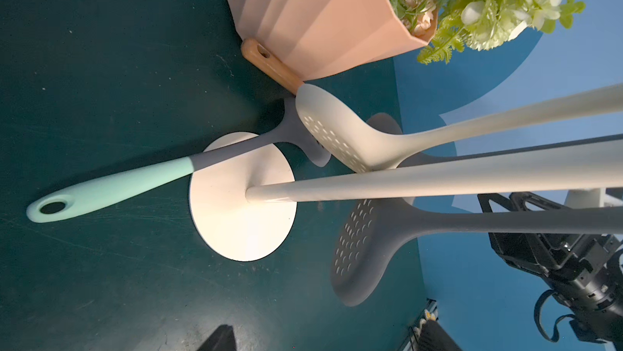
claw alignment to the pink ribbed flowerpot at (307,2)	1.7 centimetres left; 11.5 centimetres up
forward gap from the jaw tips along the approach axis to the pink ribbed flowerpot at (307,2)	20.3 centimetres
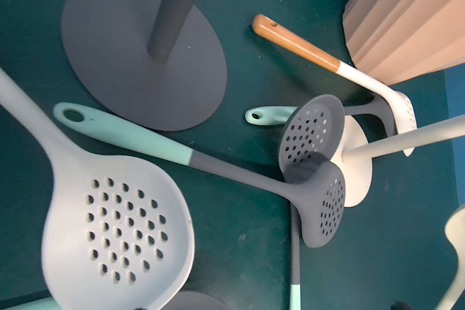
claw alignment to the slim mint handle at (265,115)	0.2 centimetres left; 1.9 centimetres up
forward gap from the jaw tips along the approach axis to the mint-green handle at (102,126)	11.3 centimetres
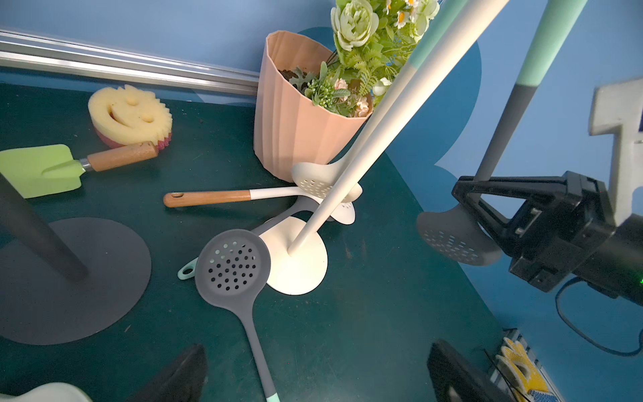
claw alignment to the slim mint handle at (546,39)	15.1 centimetres right; 11.9 centimetres up
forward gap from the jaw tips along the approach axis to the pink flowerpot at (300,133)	30.8 centimetres
